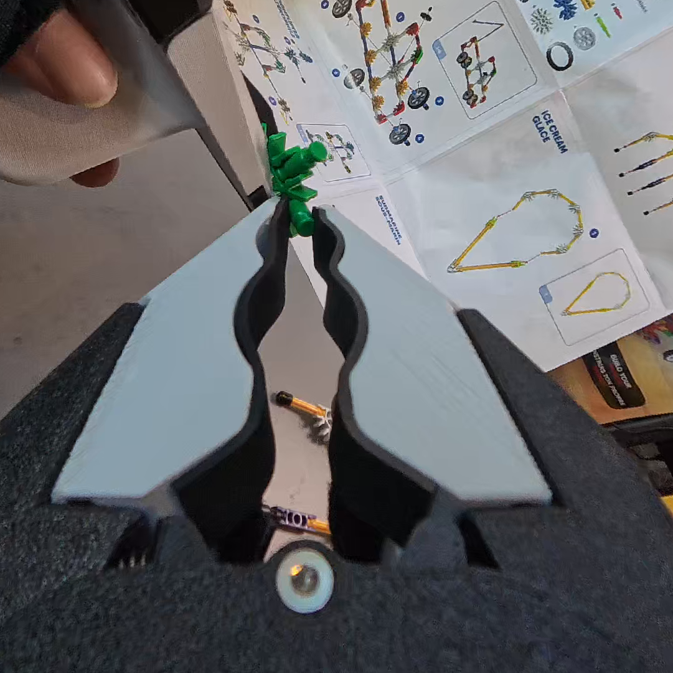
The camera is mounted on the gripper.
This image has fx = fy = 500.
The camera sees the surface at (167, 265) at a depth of 20.2 cm.
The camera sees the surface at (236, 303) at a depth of 9.4 cm.
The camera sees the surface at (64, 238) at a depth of 16.9 cm.
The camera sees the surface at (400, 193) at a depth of 39.2 cm.
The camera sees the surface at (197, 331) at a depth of 8.9 cm.
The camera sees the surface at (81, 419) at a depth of 7.4 cm.
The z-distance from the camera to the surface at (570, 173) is 36.2 cm.
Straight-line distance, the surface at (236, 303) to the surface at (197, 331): 0.9 cm.
